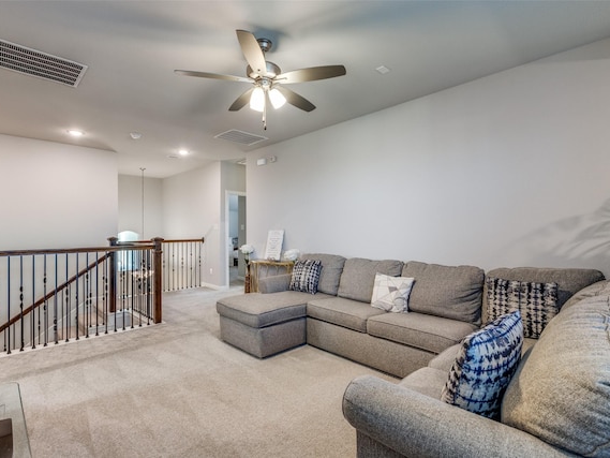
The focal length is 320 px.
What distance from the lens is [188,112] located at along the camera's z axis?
3866 mm

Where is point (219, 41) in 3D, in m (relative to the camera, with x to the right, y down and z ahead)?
(-0.67, -1.46, 2.46)

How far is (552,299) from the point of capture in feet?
7.62

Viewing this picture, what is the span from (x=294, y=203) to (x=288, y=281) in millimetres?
1453

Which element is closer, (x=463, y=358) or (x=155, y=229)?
(x=463, y=358)

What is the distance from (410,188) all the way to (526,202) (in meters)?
1.13

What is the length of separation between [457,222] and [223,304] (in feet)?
8.62

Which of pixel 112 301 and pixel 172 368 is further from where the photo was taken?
pixel 112 301

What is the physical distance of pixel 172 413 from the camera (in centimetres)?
220

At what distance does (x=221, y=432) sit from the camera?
2.00 meters

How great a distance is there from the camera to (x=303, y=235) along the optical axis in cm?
491

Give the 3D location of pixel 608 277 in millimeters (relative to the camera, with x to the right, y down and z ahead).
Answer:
(2349, 373, 2483)

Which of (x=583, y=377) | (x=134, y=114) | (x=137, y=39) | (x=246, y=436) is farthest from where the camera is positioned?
(x=134, y=114)

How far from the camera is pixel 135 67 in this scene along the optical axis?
2.81 m

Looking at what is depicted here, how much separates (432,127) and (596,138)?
1365mm

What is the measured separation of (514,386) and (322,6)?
2.33 meters

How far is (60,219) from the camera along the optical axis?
528cm

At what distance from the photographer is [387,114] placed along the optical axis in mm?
3834

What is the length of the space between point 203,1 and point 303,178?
9.88 feet

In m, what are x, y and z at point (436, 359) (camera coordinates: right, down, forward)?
(0.83, 0.83, 2.01)

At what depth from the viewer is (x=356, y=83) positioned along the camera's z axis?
316 cm

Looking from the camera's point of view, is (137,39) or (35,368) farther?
(35,368)

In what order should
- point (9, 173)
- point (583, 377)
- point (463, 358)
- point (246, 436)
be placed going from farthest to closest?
1. point (9, 173)
2. point (246, 436)
3. point (463, 358)
4. point (583, 377)
